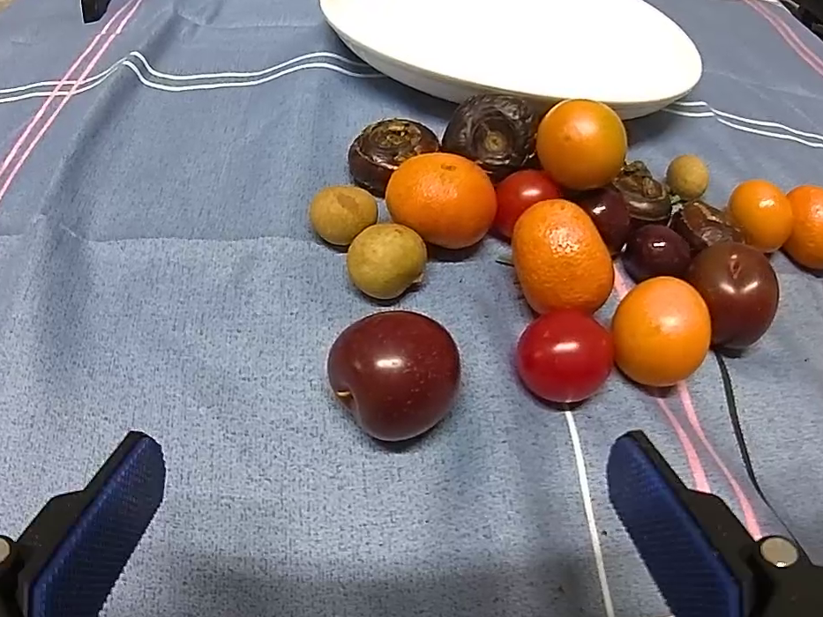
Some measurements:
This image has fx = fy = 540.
A crop window is centered on the dark red plum at (394, 375). To re-center it on the red tomato at (564, 356), which way should it slide, right or left? -> Right.
To swap the larger dark plum at (734, 292) and the dark red plum at (394, 375), which way should someone at the camera slide the dark red plum at (394, 375), left or right? -> Right.
In the camera image, is it false that the red tomato at (564, 356) isn't on the larger dark plum at (734, 292)'s right? -> No.
